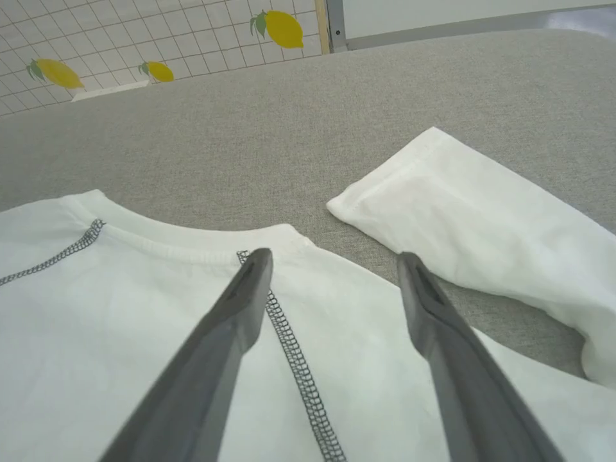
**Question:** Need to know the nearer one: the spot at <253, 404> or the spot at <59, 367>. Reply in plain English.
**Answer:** That's the spot at <253, 404>.

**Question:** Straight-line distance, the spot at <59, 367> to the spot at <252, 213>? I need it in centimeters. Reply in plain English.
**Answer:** It comes to 12.8 centimetres.

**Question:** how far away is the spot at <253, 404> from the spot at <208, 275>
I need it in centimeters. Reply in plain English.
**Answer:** My estimate is 7.2 centimetres.

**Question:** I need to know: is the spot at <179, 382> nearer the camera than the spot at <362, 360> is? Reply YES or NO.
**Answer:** YES

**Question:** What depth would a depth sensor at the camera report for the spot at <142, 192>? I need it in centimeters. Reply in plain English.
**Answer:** I'd say 22.9 centimetres.

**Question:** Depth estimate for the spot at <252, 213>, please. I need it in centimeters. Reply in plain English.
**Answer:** That's 19.9 centimetres.

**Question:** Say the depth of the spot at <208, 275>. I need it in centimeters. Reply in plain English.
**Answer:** It's roughly 17.8 centimetres from the lens.

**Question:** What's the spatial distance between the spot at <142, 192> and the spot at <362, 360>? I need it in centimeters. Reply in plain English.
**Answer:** That's roughly 18.9 centimetres.

